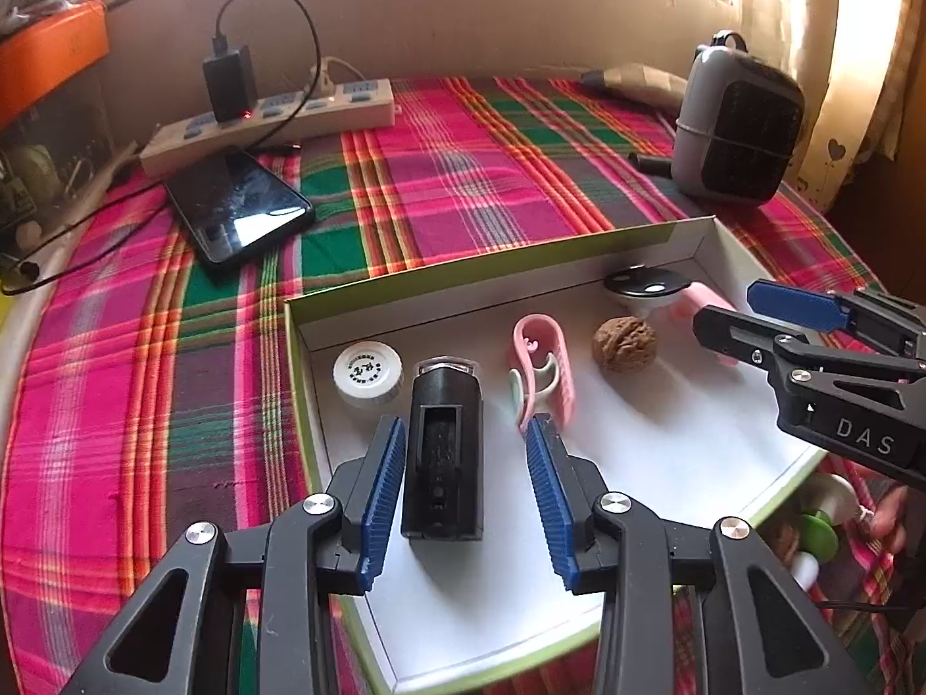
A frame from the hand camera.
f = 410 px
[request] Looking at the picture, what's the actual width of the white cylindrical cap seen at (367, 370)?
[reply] ~26 mm.
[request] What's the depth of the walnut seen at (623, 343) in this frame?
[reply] ~162 mm.
